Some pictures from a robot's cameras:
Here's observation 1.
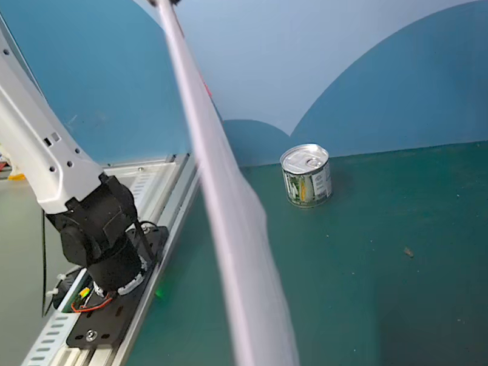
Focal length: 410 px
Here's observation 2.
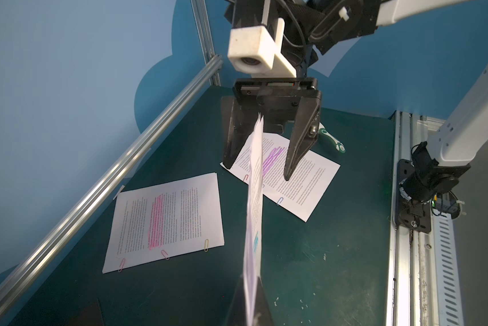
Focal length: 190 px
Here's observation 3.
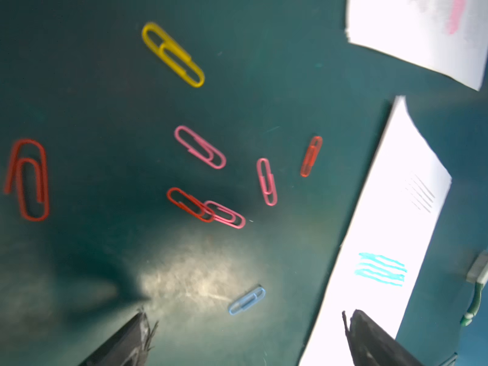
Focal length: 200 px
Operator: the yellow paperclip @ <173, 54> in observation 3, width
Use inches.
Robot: 0.4 inches.
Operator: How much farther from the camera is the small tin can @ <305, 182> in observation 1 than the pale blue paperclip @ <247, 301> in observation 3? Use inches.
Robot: 19.2 inches.
